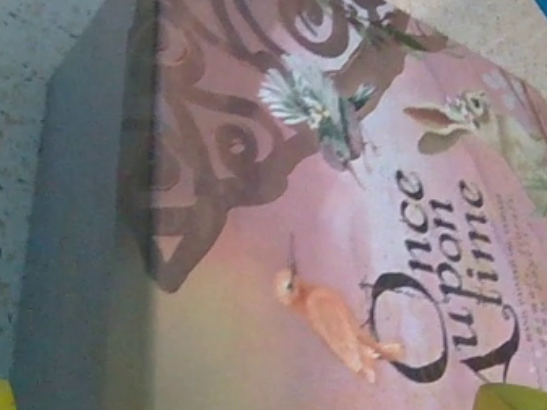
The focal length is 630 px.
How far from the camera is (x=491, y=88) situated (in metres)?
0.23

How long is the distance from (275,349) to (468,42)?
0.37m

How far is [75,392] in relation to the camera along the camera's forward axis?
129 mm

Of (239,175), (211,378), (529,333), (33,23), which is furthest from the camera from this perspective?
(33,23)

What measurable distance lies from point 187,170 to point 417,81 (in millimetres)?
99

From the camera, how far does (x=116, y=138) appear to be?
5.69 inches

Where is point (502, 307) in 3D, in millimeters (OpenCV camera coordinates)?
(64, 28, 181)

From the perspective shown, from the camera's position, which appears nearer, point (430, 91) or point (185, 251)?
point (185, 251)

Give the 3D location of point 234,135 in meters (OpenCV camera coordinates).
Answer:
(-0.009, -0.016, 0.141)

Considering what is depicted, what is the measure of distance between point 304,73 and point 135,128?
52 millimetres

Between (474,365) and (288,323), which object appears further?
(474,365)

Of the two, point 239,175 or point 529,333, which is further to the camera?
point 529,333

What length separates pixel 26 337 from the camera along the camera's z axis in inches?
6.55

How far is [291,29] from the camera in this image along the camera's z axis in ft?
0.55

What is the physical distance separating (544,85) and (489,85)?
0.30m

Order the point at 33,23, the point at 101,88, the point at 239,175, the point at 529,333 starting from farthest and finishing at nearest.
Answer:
1. the point at 33,23
2. the point at 529,333
3. the point at 101,88
4. the point at 239,175

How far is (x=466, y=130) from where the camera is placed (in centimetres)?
20.6

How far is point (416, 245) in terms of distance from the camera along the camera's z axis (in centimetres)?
16.7

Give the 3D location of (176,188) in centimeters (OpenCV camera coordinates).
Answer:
(-2.0, -0.3, 12.6)

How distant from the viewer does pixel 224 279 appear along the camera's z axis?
0.408 feet

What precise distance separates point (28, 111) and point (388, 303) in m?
0.13

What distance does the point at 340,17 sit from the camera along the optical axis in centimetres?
18.5

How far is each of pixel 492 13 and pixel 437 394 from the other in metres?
0.41
